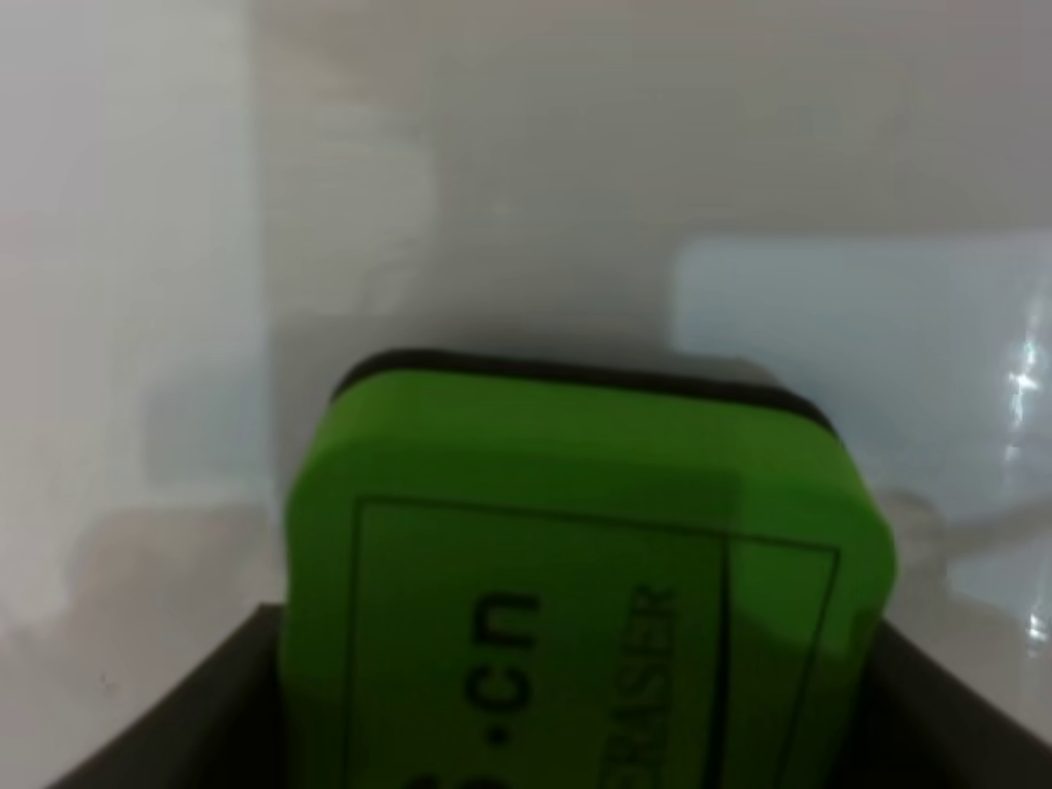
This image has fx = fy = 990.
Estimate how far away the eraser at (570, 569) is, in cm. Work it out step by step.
Real size ≈ 5.8 cm
Endpoints: (288, 569), (895, 569)
Apparent size = 895 - 288 = 607 px
Depth = focal length * real size / apparent size = 990 * 5.8 / 607 = 9.5 cm
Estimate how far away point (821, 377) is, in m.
0.128
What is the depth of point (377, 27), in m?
0.113
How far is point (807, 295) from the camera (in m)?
0.124
